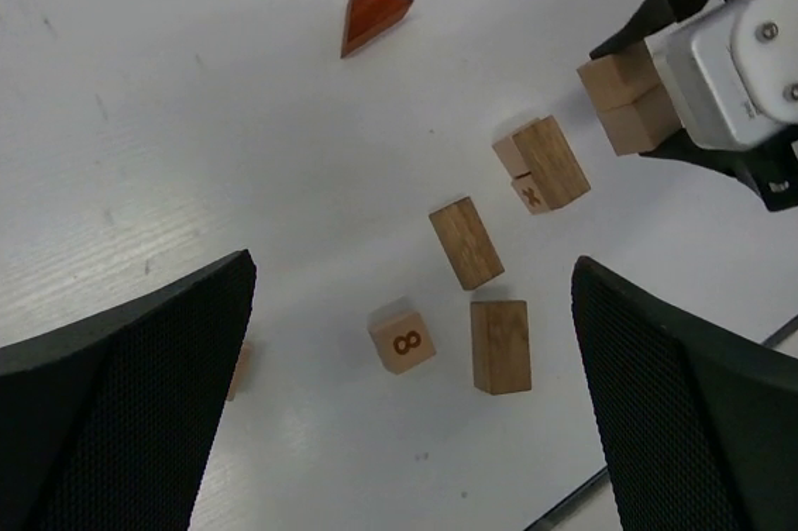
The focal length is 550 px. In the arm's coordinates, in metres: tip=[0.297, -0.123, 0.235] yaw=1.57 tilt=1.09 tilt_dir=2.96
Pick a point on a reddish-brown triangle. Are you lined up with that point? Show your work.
Reddish-brown triangle: pixel (371, 16)
Where the gripper would land if lowered straight down: (313, 282)
Error right in the image ≈ 0.026 m
Error up in the image ≈ 0.176 m
Image right, in the arm's axes = (cos(yaw), sin(yaw)) = (cos(1.57), sin(1.57)) = (0.001, 1.000)
Image up, in the arm's axes = (-sin(yaw), cos(yaw)) = (-1.000, 0.001)
Move = error right × image right + error up × image up = 0.026 × (0.001, 1.000) + 0.176 × (-1.000, 0.001) = (-0.176, 0.026) m
Goal = tip + move = (0.297, -0.123) + (-0.176, 0.026) = (0.121, -0.097) m
Length of the move = √((-0.176)² + 0.026²) = 0.178 m
Lined up (within 0.02 m)? 0.178 ≥ 0.02, so no
